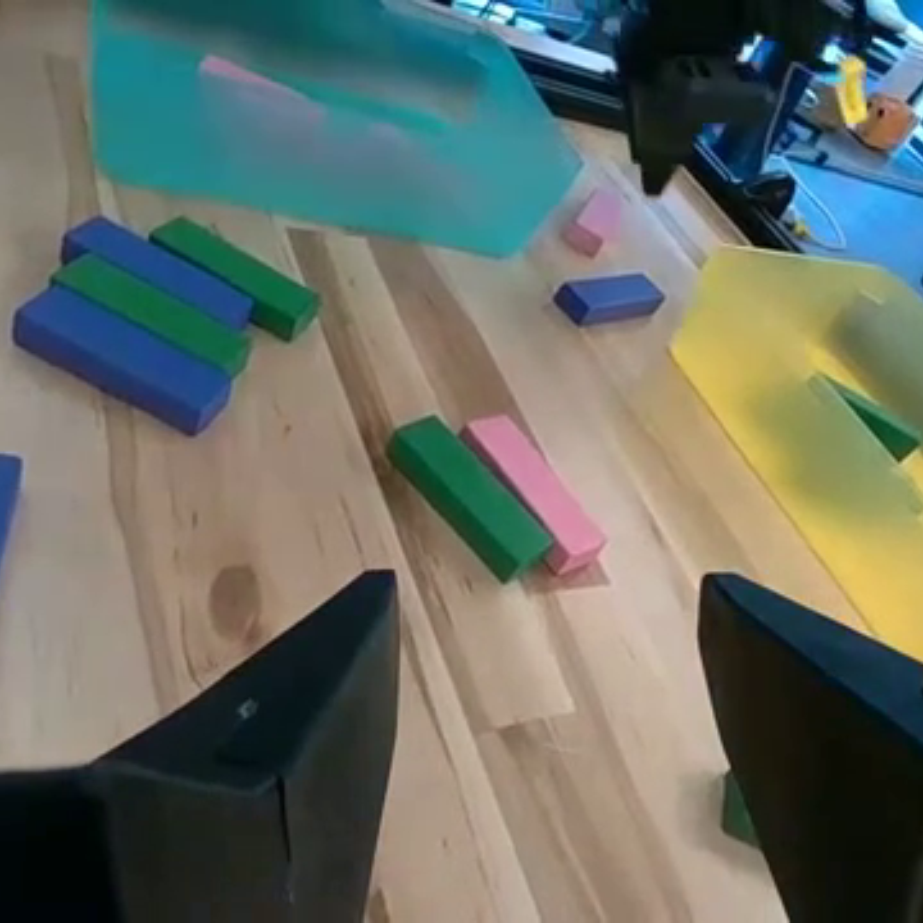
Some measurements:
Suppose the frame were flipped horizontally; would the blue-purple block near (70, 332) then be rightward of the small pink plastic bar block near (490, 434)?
yes
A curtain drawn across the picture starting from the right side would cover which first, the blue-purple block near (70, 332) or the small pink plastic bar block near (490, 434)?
the small pink plastic bar block
